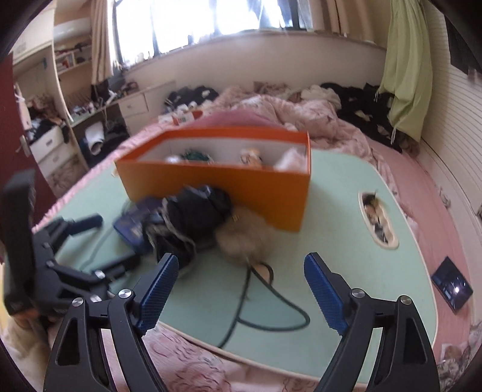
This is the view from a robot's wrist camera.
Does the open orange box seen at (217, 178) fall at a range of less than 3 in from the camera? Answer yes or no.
No.
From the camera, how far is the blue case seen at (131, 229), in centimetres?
16.8
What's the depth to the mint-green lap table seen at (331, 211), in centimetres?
20.4
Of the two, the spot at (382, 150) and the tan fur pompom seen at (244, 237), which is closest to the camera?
tan fur pompom seen at (244, 237)
